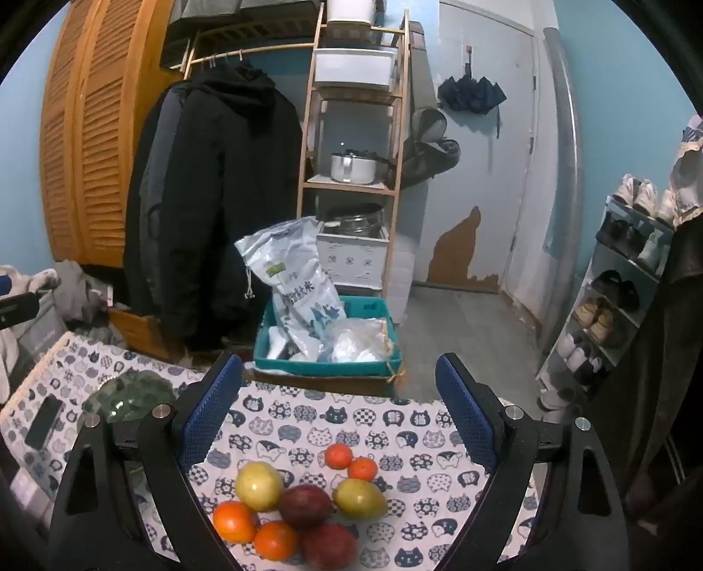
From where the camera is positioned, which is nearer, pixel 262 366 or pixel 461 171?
pixel 262 366

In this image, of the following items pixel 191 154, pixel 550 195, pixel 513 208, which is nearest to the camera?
pixel 191 154

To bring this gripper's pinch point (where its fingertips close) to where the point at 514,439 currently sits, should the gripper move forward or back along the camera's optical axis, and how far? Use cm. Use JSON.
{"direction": "back", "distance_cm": 7.1}

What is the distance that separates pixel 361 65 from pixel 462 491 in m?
0.984

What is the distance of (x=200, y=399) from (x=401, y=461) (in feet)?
1.412

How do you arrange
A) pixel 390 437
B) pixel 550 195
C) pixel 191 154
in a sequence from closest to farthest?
pixel 390 437, pixel 191 154, pixel 550 195

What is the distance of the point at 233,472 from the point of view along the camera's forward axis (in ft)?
1.074

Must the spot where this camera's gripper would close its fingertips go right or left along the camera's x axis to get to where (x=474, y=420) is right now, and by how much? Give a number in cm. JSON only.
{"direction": "right", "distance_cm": 4.4}

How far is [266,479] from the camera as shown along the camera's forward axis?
0.288 m

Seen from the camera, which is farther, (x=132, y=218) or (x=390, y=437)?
(x=132, y=218)

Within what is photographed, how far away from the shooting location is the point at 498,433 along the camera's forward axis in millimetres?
63

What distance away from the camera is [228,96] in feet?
1.839

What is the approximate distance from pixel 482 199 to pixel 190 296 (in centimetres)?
164.0

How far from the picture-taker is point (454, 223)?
156.6cm

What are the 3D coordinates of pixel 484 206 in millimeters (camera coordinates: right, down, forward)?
(918, -494, 1495)

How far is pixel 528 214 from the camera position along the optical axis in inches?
55.95

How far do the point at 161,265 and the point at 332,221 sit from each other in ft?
1.855

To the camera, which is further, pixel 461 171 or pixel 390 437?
pixel 461 171

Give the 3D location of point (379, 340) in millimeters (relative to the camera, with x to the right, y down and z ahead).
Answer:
(95, 133, 634)

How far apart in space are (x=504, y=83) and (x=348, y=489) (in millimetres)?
1993

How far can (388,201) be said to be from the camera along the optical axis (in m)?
1.034

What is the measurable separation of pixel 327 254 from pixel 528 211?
4.779 feet

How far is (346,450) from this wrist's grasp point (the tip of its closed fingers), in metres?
0.326

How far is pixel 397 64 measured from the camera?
0.596 metres

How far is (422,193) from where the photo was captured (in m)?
1.050

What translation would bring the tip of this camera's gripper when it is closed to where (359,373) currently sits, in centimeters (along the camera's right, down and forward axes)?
(4.4, 17.4, 48.6)

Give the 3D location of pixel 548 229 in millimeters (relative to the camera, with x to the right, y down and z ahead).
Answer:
(1285, -337, 1283)
